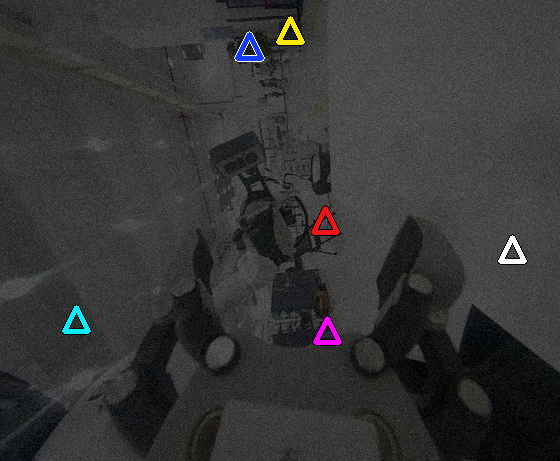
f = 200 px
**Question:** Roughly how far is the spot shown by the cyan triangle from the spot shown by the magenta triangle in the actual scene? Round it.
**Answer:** About 5.1 m apart.

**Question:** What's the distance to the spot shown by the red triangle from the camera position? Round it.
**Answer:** Around 4.0 m.

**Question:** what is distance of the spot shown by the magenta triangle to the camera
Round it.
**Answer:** Its depth is about 4.6 m.

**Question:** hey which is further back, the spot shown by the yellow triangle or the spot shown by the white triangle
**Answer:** The spot shown by the yellow triangle.

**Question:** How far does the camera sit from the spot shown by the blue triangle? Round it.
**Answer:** About 4.3 m.

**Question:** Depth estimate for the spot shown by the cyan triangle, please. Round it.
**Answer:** Roughly 3.8 m.

